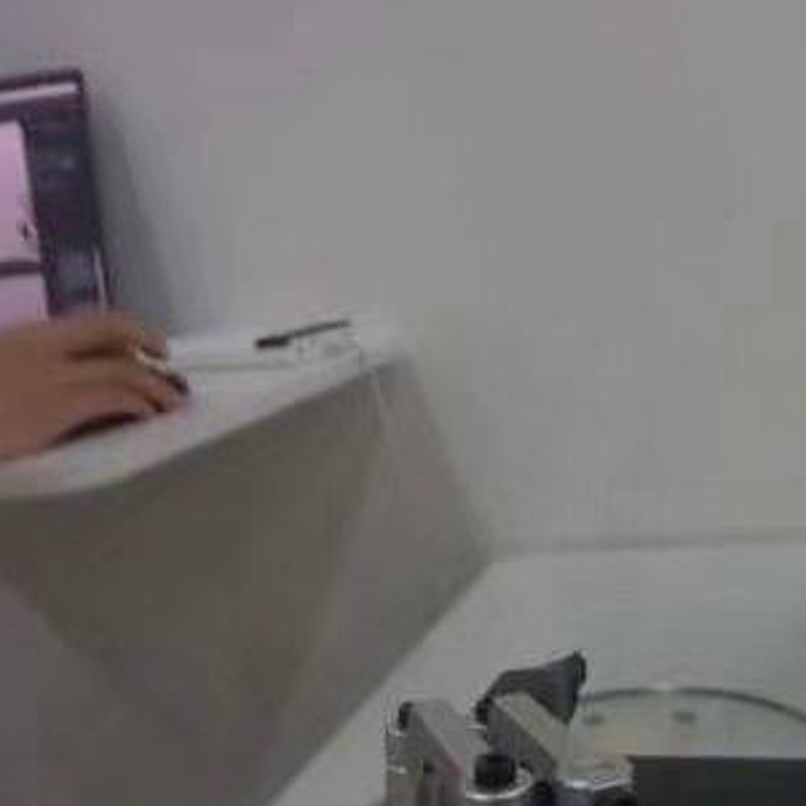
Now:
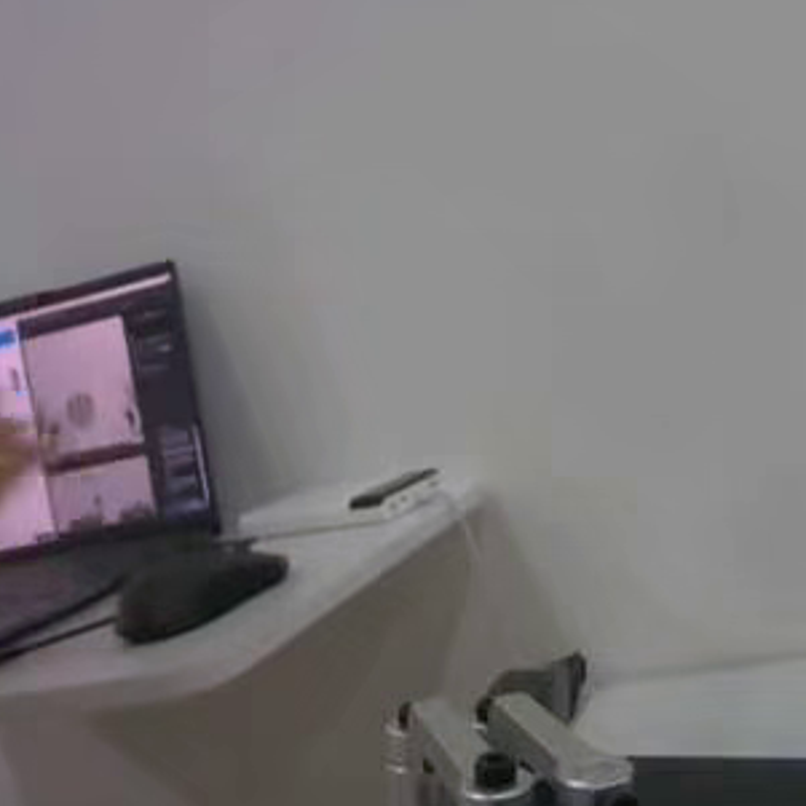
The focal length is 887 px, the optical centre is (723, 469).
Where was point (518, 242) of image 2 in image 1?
[453, 93]
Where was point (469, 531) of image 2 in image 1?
[378, 388]
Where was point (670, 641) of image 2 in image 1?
[574, 517]
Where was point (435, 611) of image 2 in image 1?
[339, 468]
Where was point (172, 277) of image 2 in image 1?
[79, 88]
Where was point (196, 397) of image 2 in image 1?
[99, 219]
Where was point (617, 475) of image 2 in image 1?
[535, 345]
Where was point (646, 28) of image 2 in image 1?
out of view
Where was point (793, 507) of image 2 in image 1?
[707, 394]
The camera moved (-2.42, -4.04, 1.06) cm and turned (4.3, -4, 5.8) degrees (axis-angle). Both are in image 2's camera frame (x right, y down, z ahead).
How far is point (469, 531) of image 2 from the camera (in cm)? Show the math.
Same point in image 1: (378, 388)
Lens distortion: small
Without the rotation = (378, 388) rotated by (-4.3, 4, -5.8) degrees = (445, 487)
Disparity in y = 487 − 531 = -44 px
Pixels from centre = 487 − 469 = 18 px
Depth = (focal length × move down − pixels from centre × move ahead) / disparity = (887 × (-4.04) − 18 × 1.06) / (-44) = (-3583.48 − 19.08) / (-44) = -3602.56 / (-44) = 81.9 cm
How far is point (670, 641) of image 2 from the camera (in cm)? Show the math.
Same point in image 1: (574, 517)
Lens distortion: small
Without the rotation = (574, 517) rotated by (-4.3, 4, -5.8) degrees = (645, 595)
Disparity in y = 595 − 641 = -46 px
Pixels from centre = 595 − 469 = 126 px
Depth = (focal length × move down − pixels from centre × move ahead) / disparity = (887 × (-4.04) − 126 × 1.06) / (-46) = (-3583.48 − 133.56) / (-46) = -3717.04 / (-46) = 80.8 cm
